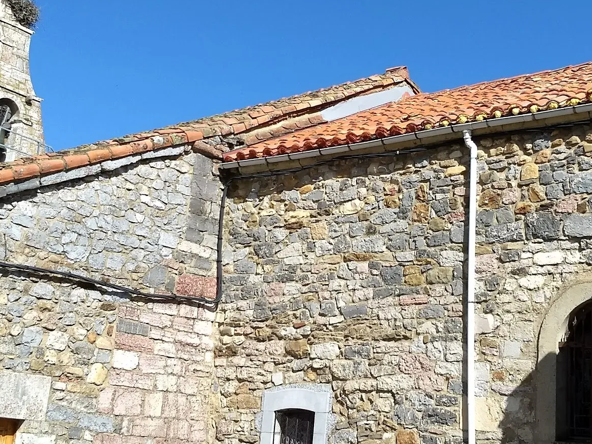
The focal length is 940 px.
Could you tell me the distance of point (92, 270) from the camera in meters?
9.88

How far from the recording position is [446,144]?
9469 millimetres

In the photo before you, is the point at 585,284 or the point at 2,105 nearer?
the point at 585,284

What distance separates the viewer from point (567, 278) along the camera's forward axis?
8.30 meters

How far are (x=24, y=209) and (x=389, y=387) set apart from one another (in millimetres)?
3953

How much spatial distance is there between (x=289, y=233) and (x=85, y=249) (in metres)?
2.20

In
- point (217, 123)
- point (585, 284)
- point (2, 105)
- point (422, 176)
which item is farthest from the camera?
point (2, 105)

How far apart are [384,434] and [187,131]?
4154 millimetres

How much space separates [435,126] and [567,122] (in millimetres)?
1346

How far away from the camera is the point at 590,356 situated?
8.30 m

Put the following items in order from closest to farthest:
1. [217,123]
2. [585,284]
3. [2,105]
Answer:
[585,284] → [217,123] → [2,105]

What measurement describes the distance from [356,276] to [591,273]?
2571 millimetres

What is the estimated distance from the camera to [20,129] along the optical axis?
78.4ft

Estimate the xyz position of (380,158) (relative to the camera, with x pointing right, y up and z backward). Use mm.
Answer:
(893, 672, -9964)

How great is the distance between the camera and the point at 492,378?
854cm

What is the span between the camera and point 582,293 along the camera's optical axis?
8134 mm

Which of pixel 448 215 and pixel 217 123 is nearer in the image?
pixel 448 215

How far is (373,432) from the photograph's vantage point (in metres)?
9.24

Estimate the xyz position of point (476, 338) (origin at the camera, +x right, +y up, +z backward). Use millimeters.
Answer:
(1678, -1079, -8741)

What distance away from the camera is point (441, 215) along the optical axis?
367 inches

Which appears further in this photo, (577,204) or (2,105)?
(2,105)

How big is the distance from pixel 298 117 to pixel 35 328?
4.70 meters

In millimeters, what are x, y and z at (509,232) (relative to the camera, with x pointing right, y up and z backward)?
(1998, -97, -8759)
